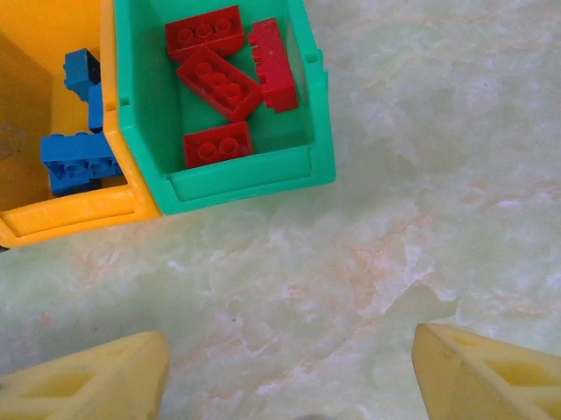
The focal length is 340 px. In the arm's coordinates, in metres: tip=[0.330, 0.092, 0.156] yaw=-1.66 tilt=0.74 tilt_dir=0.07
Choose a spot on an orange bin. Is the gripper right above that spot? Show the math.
Orange bin: at (39, 31)
Going straight down, the gripper lands at: (321, 326)
Error right in the picture ~ -0.206 m
Error up in the picture ~ 0.229 m
Picture right, in the arm's axes = (cos(yaw), sin(yaw)) = (cos(-1.66), sin(-1.66)) = (-0.089, -0.996)
Picture up, in the arm's axes = (-sin(yaw), cos(yaw)) = (0.996, -0.089)
Move = error right * picture right + error up * picture up = -0.206 * (-0.089, -0.996) + 0.229 * (0.996, -0.089) = (0.246, 0.185) m
Target = tip + move = (0.330, 0.092) + (0.246, 0.185) = (0.576, 0.277) m
Length of the move = sqrt(0.246**2 + 0.185**2) = 0.308 m
Lined up (within 0.02 m)? 0.308 >= 0.02, so no
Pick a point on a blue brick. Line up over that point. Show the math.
Blue brick: at (82, 70)
Going straight down, the gripper lands at: (321, 326)
Error right in the picture ~ -0.176 m
Error up in the picture ~ 0.199 m
Picture right, in the arm's axes = (cos(yaw), sin(yaw)) = (cos(-1.66), sin(-1.66)) = (-0.089, -0.996)
Picture up, in the arm's axes = (-sin(yaw), cos(yaw)) = (0.996, -0.089)
Move = error right * picture right + error up * picture up = -0.176 * (-0.089, -0.996) + 0.199 * (0.996, -0.089) = (0.214, 0.158) m
Target = tip + move = (0.330, 0.092) + (0.214, 0.158) = (0.544, 0.250) m
Length of the move = sqrt(0.214**2 + 0.158**2) = 0.266 m
Lined up to begin with (within 0.02 m)? 0.266 >= 0.02, so no
